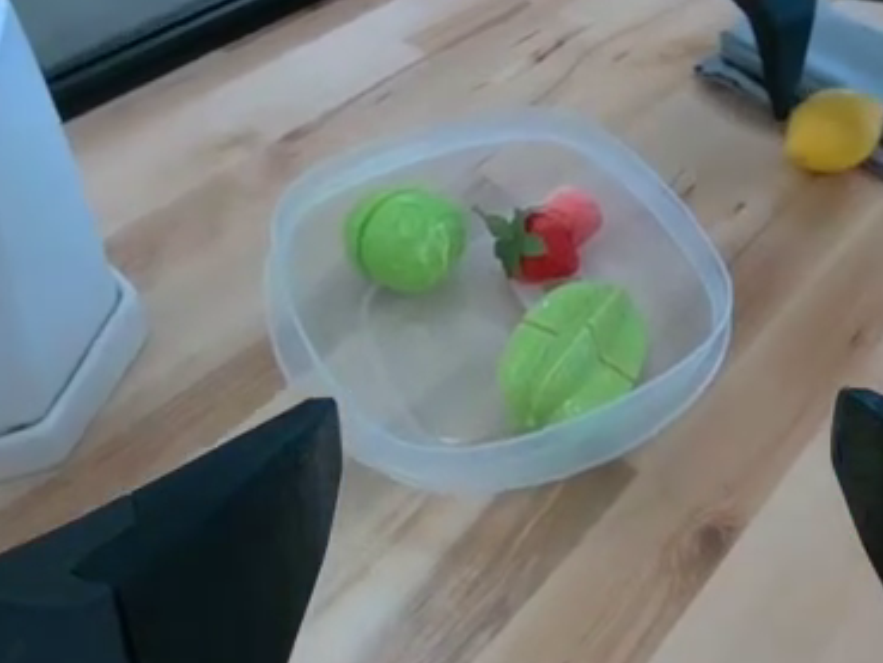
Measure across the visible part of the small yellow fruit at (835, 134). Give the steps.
Real span ≈ 4.2 cm
Endpoints: (835, 89), (835, 171)
Apparent span = 171 - 89 = 82 px
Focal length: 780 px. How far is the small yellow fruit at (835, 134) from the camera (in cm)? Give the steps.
Depth = focal length * real span / apparent span = 780 * 4.2 / 82 = 40.0 cm
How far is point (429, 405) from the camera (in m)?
0.32
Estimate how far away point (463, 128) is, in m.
0.37
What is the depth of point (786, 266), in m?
0.38
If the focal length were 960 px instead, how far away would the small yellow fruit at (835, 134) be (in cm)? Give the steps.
Depth = focal length * real span / apparent span = 960 * 4.2 / 82 = 49.2 cm
